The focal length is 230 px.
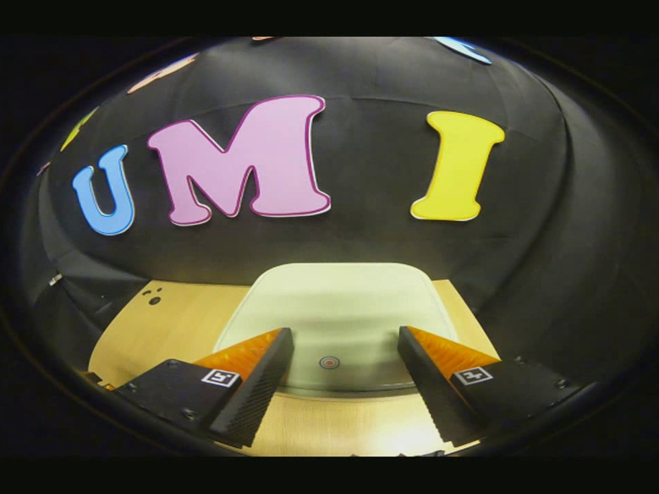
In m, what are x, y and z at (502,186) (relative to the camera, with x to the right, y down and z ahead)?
(0.398, -0.165, 0.367)

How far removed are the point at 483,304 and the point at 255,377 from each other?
94.7cm

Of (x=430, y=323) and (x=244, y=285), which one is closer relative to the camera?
(x=430, y=323)

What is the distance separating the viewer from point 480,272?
1.923 ft

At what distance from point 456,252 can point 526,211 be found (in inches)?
10.35

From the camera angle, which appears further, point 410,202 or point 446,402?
point 410,202

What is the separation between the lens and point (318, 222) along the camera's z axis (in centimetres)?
45.3

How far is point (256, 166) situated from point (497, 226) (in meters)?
0.598

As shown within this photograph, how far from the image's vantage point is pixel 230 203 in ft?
1.337

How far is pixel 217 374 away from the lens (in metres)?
0.072

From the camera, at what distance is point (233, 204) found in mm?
410

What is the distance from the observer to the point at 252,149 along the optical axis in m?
0.329

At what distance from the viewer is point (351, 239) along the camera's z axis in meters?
0.489

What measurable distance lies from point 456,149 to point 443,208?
155 millimetres

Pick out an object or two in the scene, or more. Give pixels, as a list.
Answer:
- pale rounded panel [333, 309]

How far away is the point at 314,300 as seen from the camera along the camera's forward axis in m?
0.231

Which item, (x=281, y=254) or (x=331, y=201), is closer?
(x=331, y=201)

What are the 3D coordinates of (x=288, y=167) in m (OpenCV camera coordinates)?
(-0.074, -0.161, 0.359)
